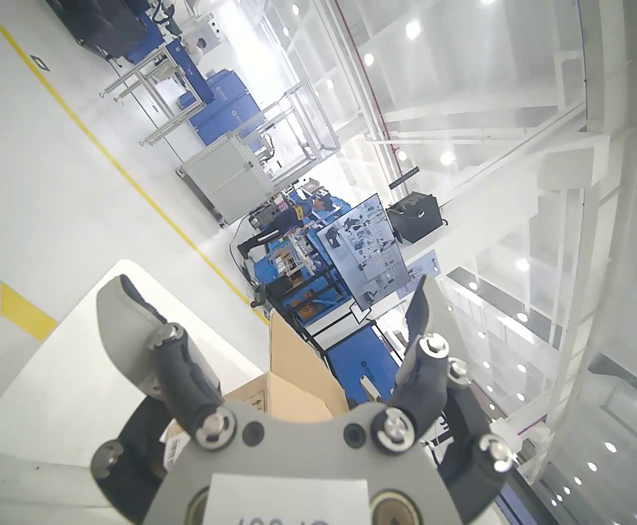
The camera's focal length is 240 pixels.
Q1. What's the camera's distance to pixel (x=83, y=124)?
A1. Approx. 63.7 inches.

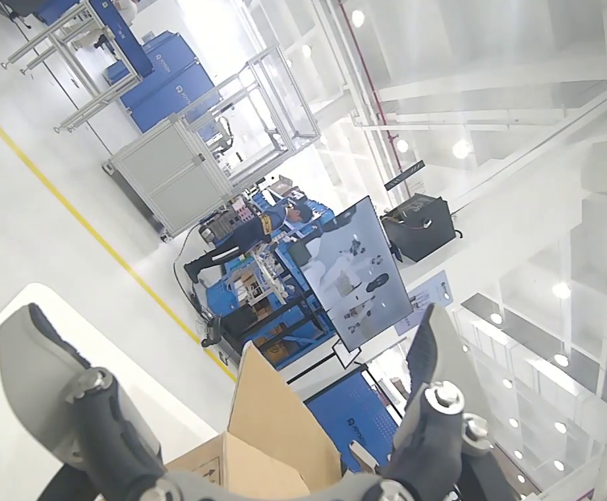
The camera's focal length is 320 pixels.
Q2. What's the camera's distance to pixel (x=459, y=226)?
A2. Approx. 154.8 inches.

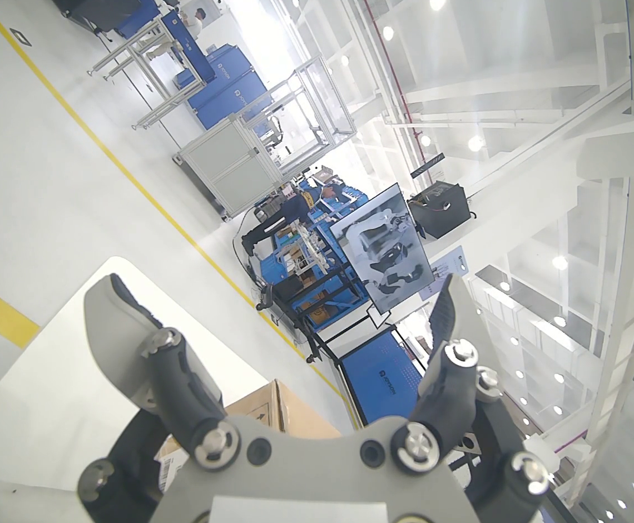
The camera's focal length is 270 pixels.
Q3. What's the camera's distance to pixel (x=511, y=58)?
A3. Approx. 209.0 inches.

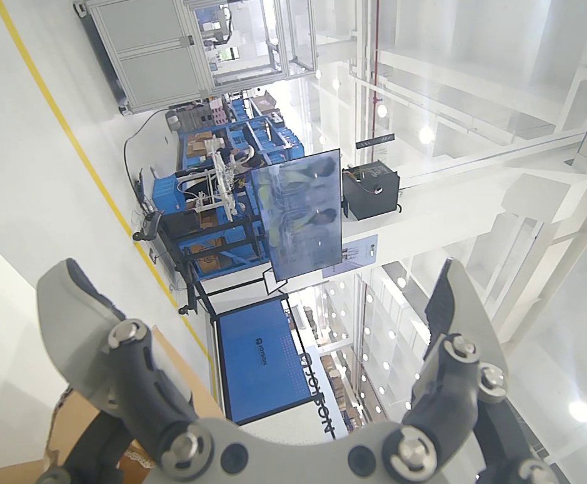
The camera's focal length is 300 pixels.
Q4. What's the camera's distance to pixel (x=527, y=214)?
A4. Approx. 130.4 inches.

